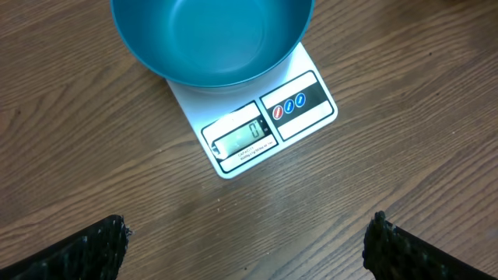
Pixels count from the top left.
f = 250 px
### how much distance between gripper fingers and the white scale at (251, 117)
In centimeters, please.
19.0

